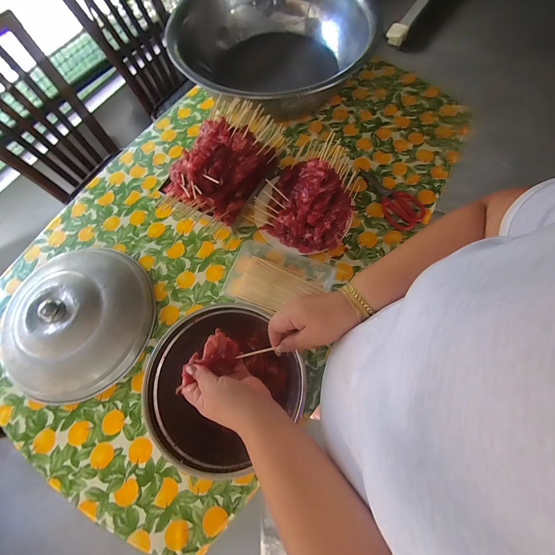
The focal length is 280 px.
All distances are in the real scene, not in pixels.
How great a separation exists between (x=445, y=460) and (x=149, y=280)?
687mm

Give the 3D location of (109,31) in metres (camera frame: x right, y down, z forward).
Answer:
(-0.663, -0.971, 1.097)

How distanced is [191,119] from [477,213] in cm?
86.4

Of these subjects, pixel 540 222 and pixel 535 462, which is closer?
pixel 535 462

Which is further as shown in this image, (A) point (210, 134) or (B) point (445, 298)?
(A) point (210, 134)

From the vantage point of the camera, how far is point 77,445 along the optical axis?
0.578 m

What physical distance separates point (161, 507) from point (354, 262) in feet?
2.153

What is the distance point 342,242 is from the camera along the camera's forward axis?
71.1 centimetres

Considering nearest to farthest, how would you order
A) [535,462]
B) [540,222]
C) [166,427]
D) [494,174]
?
1. [535,462]
2. [540,222]
3. [166,427]
4. [494,174]

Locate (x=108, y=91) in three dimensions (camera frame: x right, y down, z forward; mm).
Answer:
(-778, -859, 1282)

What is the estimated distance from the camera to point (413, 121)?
86.3cm

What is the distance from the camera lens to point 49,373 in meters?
0.585

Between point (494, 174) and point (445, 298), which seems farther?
point (494, 174)

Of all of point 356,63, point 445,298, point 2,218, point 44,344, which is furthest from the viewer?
point 2,218

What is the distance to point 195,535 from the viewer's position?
51.7cm

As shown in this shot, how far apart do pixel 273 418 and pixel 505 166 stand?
2.076 metres

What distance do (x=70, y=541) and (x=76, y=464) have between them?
99.0cm

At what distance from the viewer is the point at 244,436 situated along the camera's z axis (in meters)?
0.325

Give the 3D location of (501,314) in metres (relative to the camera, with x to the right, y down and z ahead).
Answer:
(0.144, 0.024, 0.179)

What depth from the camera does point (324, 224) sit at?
0.652 meters

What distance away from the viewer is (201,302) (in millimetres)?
677

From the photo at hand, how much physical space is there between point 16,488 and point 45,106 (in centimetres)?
155.7

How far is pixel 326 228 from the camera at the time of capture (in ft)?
2.154
